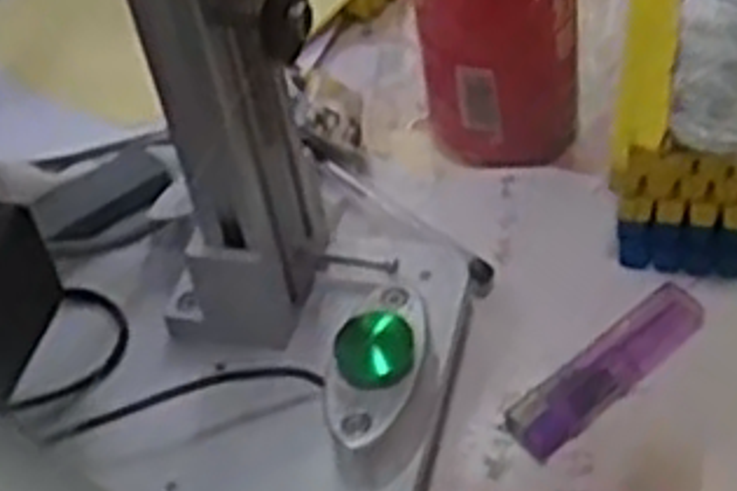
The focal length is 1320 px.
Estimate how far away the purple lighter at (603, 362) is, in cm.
42.9
